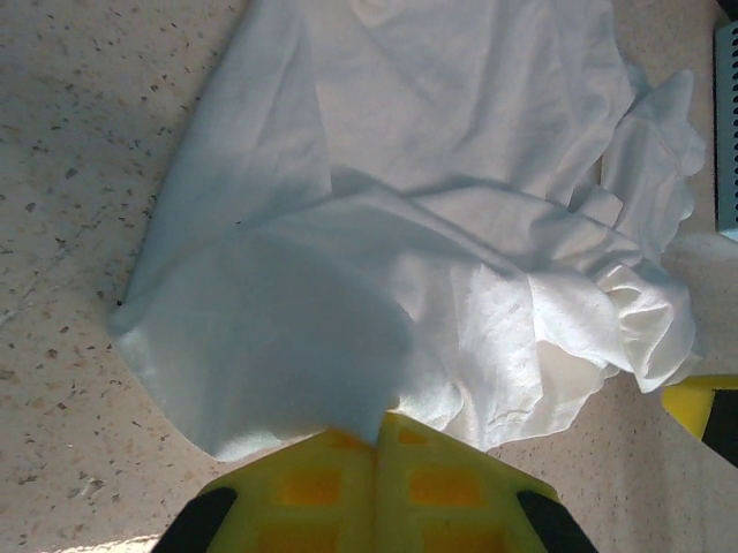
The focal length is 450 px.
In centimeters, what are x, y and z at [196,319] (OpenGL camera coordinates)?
(-6.0, -1.5, -15.6)

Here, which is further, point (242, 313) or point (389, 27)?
point (389, 27)

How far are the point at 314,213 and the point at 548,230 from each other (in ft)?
0.550

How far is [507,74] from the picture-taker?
32.0cm

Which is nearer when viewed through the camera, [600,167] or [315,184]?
[315,184]

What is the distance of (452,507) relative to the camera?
0.200 ft

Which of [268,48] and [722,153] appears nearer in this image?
[268,48]

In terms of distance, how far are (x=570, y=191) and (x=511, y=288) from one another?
5.62 inches

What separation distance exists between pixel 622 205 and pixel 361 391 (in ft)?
1.013

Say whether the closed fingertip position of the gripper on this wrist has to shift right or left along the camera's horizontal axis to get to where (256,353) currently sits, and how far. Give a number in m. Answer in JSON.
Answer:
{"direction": "left", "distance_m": 0.035}

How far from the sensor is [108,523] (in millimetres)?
168

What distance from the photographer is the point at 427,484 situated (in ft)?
0.234

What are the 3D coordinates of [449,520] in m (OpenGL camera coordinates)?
(0.010, -0.032, -0.058)

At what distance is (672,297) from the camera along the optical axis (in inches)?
11.37

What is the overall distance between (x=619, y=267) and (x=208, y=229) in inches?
9.59

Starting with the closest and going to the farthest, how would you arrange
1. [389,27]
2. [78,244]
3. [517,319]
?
[78,244] < [517,319] < [389,27]

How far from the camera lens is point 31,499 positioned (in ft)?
0.511

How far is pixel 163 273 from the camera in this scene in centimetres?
17.4

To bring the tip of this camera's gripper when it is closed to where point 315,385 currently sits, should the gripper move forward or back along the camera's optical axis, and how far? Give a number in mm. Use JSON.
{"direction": "forward", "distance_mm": 22}

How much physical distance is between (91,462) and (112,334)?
0.157 feet

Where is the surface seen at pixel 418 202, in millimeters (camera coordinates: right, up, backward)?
(28, 41, -252)

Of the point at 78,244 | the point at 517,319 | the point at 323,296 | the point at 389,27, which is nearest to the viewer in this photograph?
the point at 323,296

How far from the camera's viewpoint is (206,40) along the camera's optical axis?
20.0 cm

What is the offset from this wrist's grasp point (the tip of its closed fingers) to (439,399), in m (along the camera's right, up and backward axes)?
(0.017, 0.002, -0.023)

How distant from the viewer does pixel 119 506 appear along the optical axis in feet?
0.559

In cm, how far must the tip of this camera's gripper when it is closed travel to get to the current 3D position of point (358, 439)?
1.5

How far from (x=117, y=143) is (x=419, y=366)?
0.493 feet
